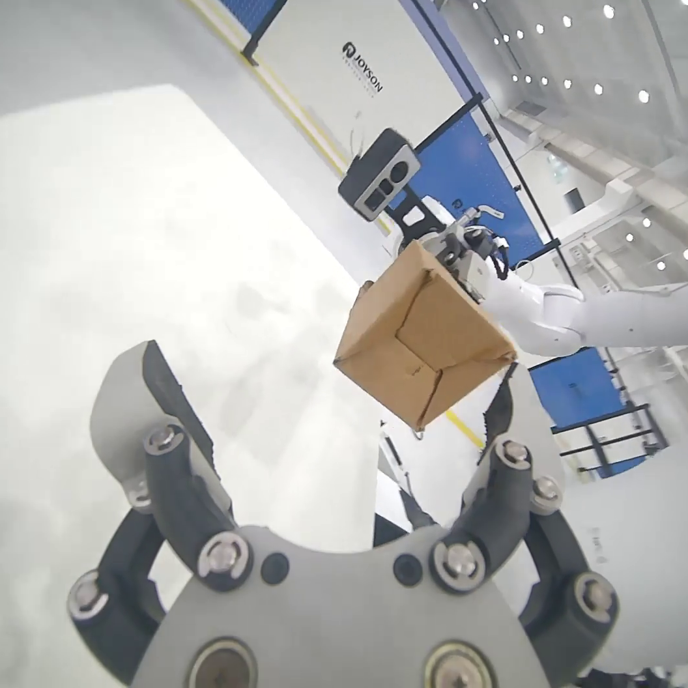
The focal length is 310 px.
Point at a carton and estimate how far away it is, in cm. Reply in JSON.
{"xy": [419, 344], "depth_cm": 19.4}
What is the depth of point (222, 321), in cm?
36.9
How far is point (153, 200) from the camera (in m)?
0.361
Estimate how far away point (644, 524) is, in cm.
30.2
